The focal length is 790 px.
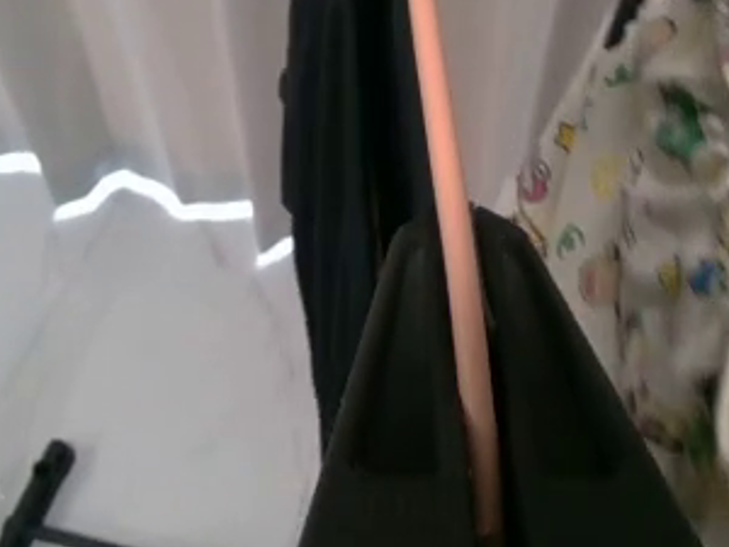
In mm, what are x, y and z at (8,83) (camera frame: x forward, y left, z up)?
(1296, 584, 312)

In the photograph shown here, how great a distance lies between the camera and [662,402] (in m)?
0.31

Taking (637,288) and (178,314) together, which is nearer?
(637,288)

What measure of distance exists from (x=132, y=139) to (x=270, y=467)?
2.145ft

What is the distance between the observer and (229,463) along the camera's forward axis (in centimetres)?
121.6

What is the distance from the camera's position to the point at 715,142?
0.30 metres

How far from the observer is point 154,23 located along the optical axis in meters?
1.16

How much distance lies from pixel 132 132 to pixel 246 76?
35.1cm

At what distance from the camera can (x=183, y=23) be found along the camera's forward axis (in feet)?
3.76

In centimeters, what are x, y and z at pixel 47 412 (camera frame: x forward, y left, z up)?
(126.3, 50.1, -21.8)

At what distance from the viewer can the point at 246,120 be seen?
1251 mm

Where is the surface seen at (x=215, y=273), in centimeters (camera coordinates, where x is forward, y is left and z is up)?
(141.0, 26.5, 0.1)

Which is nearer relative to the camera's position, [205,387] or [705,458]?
[705,458]

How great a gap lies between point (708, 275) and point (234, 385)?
106.7 centimetres

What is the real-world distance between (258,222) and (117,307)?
287mm

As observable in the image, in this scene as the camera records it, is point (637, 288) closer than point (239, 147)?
Yes

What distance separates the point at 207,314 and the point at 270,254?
16.1 centimetres

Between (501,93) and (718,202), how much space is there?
2.765 feet

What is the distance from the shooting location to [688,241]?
310 mm

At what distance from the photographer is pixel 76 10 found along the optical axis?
1190 mm

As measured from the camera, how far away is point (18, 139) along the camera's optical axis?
149.9 centimetres
